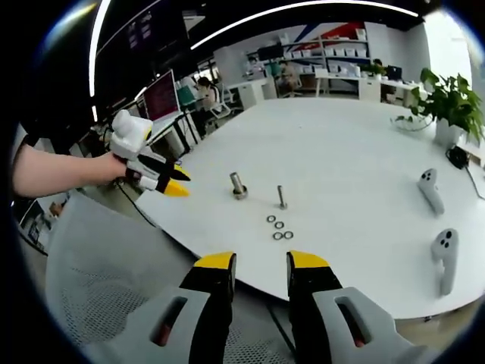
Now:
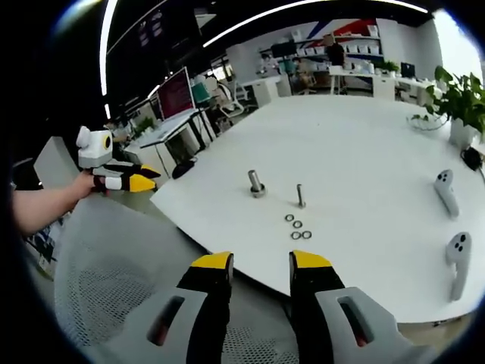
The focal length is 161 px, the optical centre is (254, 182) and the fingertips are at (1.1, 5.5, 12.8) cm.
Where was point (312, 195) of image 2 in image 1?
[294, 195]
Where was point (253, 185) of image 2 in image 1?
[235, 187]
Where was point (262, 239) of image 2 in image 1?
[245, 240]
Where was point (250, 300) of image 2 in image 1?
[237, 302]
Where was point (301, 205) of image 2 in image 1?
[282, 206]
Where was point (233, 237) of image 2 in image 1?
[216, 238]
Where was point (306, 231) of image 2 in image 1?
[287, 232]
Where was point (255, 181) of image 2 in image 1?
[237, 183]
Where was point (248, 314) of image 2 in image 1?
[236, 315]
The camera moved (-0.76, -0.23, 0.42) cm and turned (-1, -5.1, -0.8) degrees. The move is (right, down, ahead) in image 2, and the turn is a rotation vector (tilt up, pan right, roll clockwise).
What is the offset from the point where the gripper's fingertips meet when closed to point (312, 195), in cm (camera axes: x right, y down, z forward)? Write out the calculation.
Match in image 1: (294, 195)
Lens distortion: small
Corrected for the turn = (294, 195) rotated by (1, 5.1, 0.8) degrees = (309, 193)
Parallax in x = 309 − 312 = -3 px, too small to triangulate
Depth ≈ 33.7 cm
Right of the camera ≈ 12.8 cm
Down from the camera ≈ 2.8 cm
From the fingertips = (right, down, depth) − fingertips = (12.8, 2.8, 33.7) − (1.1, 5.5, 12.8) = (11.7, -2.7, 20.9) cm
Would closing now pinch that exact spot? no
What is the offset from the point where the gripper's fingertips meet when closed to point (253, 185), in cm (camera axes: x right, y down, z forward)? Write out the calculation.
Match in image 1: (235, 187)
Lens distortion: small
Corrected for the turn = (235, 187) rotated by (1, 5.1, 0.8) degrees = (249, 184)
Parallax in x = 249 − 253 = -4 px, too small to triangulate
Depth ≈ 37.3 cm
Right of the camera = (x − centre x) × depth ÷ focal length = (253 − 254) × 37.3 ÷ 161 = -0.2 cm
Down from the camera = (y − centre y) × depth ÷ focal length = (185 − 182) × 37.3 ÷ 161 = 0.7 cm
From the fingertips = (right, down, depth) − fingertips = (-0.2, 0.7, 37.3) − (1.1, 5.5, 12.8) = (-1.3, -4.8, 24.5) cm
Would closing now pinch that exact spot? no
